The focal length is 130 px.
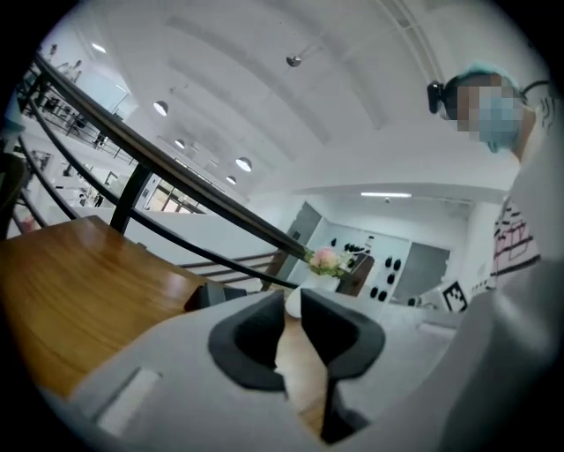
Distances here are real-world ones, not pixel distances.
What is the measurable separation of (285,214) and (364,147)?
2473 mm

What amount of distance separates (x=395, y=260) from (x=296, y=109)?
14.068 ft

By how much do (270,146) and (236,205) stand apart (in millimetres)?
4210

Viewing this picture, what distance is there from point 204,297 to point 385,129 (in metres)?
3.14

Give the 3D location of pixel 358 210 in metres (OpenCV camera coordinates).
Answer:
(2.219, -0.461, 3.799)

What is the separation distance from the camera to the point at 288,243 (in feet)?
2.23

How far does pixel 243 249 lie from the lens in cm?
211.4

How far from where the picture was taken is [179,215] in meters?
1.51

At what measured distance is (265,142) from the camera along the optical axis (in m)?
3.84

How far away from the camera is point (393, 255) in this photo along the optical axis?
8.850 ft

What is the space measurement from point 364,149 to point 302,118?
1.74m

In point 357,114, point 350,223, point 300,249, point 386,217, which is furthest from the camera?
point 350,223

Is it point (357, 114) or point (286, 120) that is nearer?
point (357, 114)

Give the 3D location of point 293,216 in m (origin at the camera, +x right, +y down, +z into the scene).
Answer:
(0.219, -0.247, 3.719)

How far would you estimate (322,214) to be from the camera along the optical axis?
4.48m

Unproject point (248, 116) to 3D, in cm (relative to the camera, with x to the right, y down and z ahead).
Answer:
(-109.3, -314.5, 311.6)

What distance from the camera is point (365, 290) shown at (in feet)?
9.05

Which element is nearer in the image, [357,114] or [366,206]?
[357,114]

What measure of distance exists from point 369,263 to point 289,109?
3532 millimetres

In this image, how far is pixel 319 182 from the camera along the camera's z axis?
105.36 inches

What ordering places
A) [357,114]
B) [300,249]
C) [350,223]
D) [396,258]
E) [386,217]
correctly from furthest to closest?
[350,223]
[386,217]
[396,258]
[357,114]
[300,249]

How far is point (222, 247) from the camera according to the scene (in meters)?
1.86

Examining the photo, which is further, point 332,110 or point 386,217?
point 386,217
